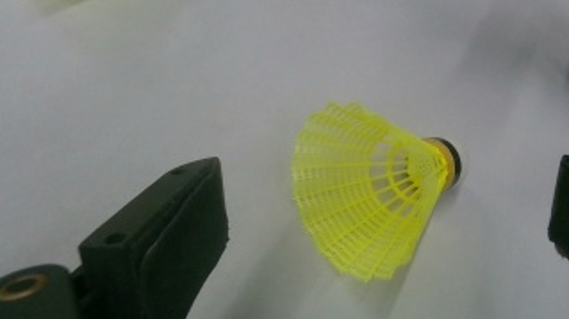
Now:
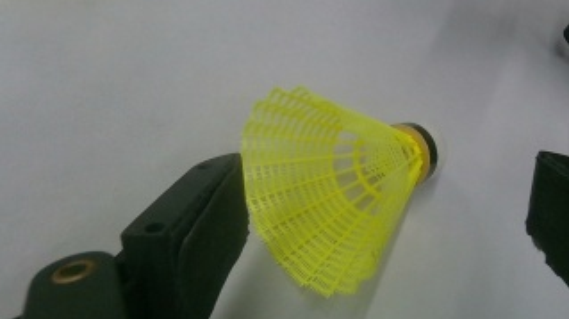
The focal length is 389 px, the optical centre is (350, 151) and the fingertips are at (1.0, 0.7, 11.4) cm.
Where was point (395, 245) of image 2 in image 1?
[420, 244]
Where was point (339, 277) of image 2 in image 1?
[376, 266]
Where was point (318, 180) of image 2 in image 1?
[356, 184]
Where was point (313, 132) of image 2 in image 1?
[355, 142]
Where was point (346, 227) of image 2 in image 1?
[380, 225]
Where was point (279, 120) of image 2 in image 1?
[328, 129]
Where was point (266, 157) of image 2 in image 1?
[314, 161]
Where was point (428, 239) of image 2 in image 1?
[451, 241]
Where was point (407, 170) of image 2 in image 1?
[436, 178]
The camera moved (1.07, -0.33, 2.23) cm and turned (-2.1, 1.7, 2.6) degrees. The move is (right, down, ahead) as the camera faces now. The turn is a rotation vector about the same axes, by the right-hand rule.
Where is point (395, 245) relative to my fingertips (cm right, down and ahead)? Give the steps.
Match in image 1: (420, 244)
Lens distortion: small
Corrected for the turn = (420, 244) rotated by (2.1, -1.7, -2.6) degrees = (411, 226)
Shift in y = 226 - 245 = -19 px
Pixels from centre = 226 - 151 = 75 px
Depth = (focal length · move down - pixels from centre · move ahead) / shift = (389 · (-0.33) - 75 · 2.23) / (-19) = (-128.37 - 167.25) / (-19) = -295.62 / (-19) = 15.6 cm
Right of the camera = (x - centre x) · depth / focal length = (395 - 350) · 15.6 / 389 = 1.8 cm
Down from the camera = (y - centre y) · depth / focal length = (245 - 151) · 15.6 / 389 = 3.8 cm
From the fingertips = (right, down, depth) - fingertips = (1.8, 3.8, 15.6) - (1.0, 0.7, 11.4) = (0.8, 3.1, 4.2) cm
Is that point where the fingertips would close? no
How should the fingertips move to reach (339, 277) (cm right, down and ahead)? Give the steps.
Match in image 1: (376, 266)
Lens distortion: small
Corrected for the turn = (376, 266) rotated by (2.1, -1.7, -2.6) degrees = (369, 249)
Shift in x = 369 - 339 = 30 px
Pixels from centre = 369 - 350 = 19 px
Depth = (focal length · move right - pixels from centre · move ahead) / shift = (389 · 1.07 - 19 · 2.23) / 30 = (416.23 - 42.37) / 30 = 373.86 / 30 = 12.5 cm
Right of the camera = (x - centre x) · depth / focal length = (339 - 350) · 12.5 / 389 = -0.4 cm
Down from the camera = (y - centre y) · depth / focal length = (277 - 151) · 12.5 / 389 = 4.0 cm
From the fingertips = (right, down, depth) - fingertips = (-0.4, 4.0, 12.5) - (1.0, 0.7, 11.4) = (-1.4, 3.3, 1.1) cm
Is that point where the fingertips would close? no
